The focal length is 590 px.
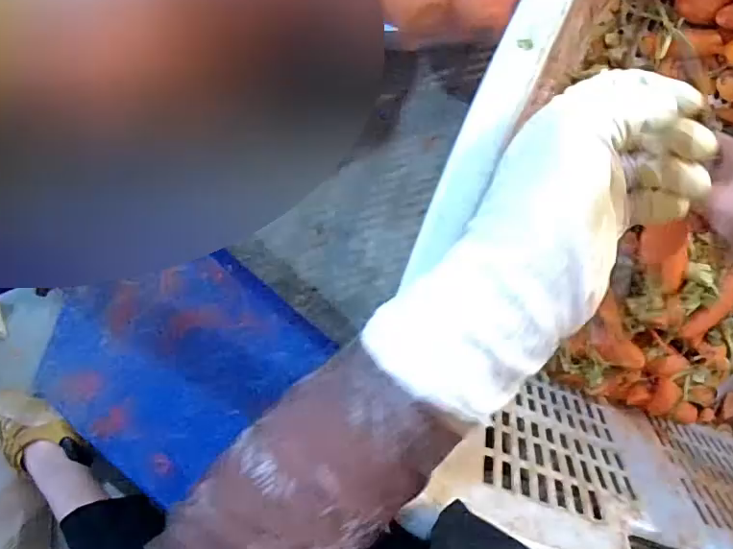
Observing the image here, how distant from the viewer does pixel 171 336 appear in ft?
2.002

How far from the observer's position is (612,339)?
0.516 meters

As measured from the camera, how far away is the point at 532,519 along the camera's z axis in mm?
313

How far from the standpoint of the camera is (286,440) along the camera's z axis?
0.233 metres

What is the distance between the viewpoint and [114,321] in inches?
25.50

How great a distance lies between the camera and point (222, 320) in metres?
0.601

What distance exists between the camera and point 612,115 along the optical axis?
0.695 ft

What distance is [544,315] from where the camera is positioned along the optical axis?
8.43 inches

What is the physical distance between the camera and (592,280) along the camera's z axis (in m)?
0.217
